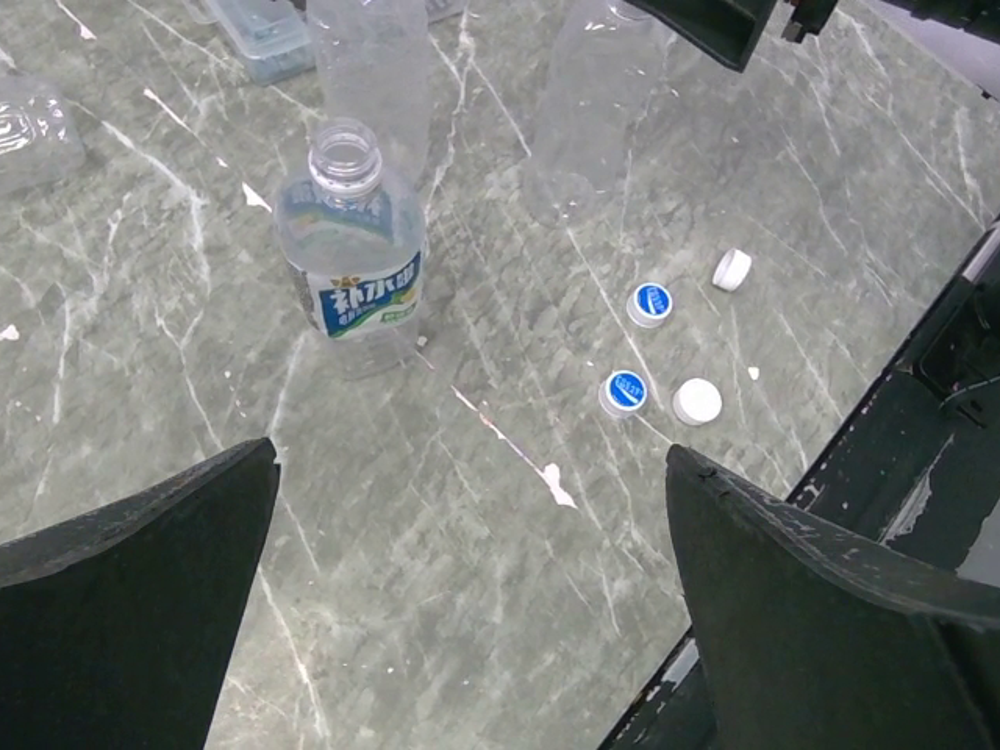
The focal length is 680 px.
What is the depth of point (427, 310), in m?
0.473
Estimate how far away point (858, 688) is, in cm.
7.1
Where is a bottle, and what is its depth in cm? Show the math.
Position in the image: (349, 217)
Edge pixels: (289, 268), (424, 222)
Span in the image = √((424 − 289)² + (268 − 222)²) = 143 px
Physical span ≈ 6.7 cm
Depth = focal length × physical span / span in the image = 680 × 6.7 / 143 = 31.9 cm
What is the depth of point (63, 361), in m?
0.419
